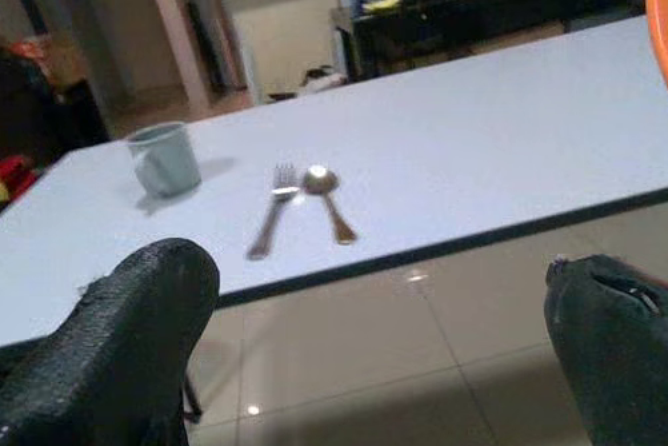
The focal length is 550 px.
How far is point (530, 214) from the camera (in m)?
0.446
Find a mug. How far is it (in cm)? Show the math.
Pixel: (163, 158)
Opposite edges: (134, 169), (192, 152)
Apparent size = √((192 − 134)² + (169 − 152)²) = 60 px
True size ≈ 6.8 cm
Depth = focal length × true size / apparent size = 550 × 6.8 / 60 = 62.3 cm
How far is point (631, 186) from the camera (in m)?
0.449
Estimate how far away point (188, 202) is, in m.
0.627
